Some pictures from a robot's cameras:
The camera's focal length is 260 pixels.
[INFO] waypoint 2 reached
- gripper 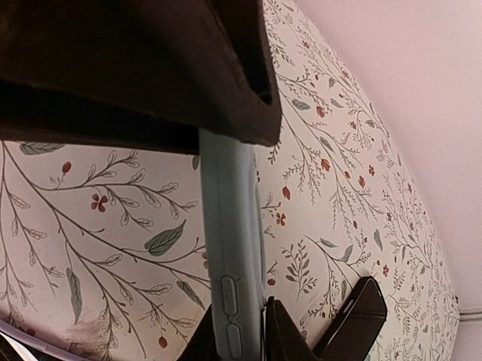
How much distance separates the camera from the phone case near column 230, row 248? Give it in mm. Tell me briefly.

58 mm or so.

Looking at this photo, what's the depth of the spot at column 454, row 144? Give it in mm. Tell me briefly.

Looks like 358 mm.

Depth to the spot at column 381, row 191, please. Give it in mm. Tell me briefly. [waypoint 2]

Depth: 338 mm.

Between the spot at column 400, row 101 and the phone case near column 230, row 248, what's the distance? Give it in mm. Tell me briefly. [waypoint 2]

Estimated: 469 mm.

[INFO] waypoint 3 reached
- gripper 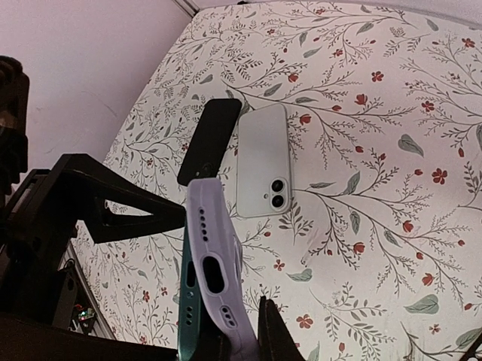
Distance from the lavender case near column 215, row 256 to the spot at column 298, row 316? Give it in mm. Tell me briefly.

I get 210 mm.

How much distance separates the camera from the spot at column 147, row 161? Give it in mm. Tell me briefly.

460 mm from the camera.

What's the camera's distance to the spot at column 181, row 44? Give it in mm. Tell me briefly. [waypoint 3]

Somewhere near 545 mm.

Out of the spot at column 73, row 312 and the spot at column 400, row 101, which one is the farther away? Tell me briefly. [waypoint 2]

The spot at column 400, row 101.

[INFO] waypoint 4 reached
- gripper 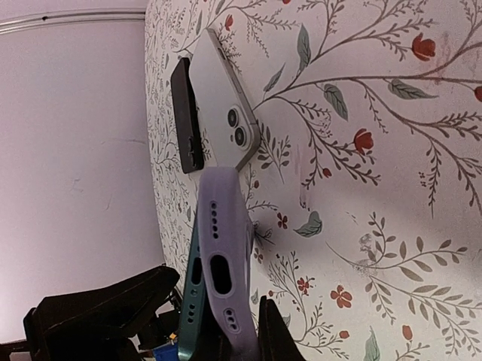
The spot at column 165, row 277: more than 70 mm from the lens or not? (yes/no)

Yes

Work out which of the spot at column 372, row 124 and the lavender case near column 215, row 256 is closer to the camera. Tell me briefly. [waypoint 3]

Closer: the lavender case near column 215, row 256

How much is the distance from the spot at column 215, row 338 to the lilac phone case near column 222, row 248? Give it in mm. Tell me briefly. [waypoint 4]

It's about 28 mm.

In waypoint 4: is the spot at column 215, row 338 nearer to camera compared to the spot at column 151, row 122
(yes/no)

Yes

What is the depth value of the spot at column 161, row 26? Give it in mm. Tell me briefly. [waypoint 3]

About 591 mm from the camera.

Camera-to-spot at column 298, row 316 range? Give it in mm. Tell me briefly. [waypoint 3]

It's roughly 237 mm from the lens.

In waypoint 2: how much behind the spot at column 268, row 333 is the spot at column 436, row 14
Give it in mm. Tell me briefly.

That's about 198 mm.

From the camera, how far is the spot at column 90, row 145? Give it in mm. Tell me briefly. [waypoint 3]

Roughly 595 mm.

